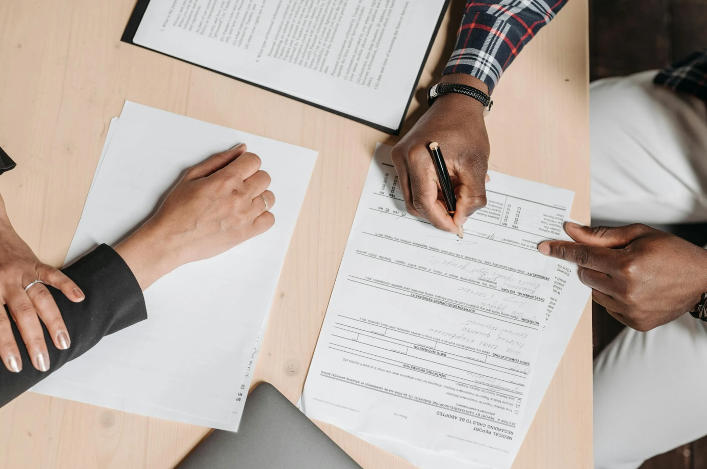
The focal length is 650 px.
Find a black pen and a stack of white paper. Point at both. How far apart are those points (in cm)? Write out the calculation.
Black pen: at (445, 181), depth ≈ 63.9 cm
Stack of white paper: at (188, 296), depth ≈ 64.7 cm
Gap in the image plane ≈ 27.9 cm
Depth gap = 64.7 - 63.9 = 0.8 cm
Distance = √(gap in the image plane² + depth gap²) = √(27.9² + 0.8²) = 27.9 cm
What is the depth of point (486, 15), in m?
0.705
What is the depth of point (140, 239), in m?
0.640
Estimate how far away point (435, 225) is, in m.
0.662
